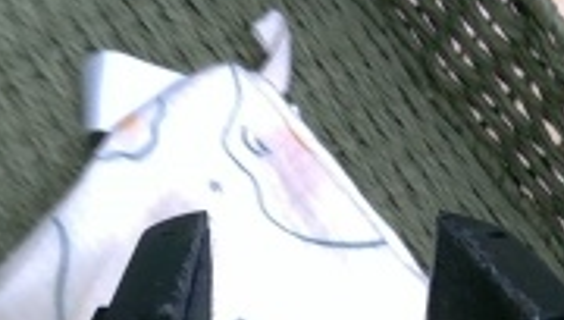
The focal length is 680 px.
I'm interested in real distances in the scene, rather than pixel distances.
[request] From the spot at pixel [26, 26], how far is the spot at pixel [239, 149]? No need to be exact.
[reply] 8 centimetres
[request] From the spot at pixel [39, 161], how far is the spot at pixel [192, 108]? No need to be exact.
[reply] 5 centimetres
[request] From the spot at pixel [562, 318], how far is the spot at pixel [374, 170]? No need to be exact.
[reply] 17 centimetres
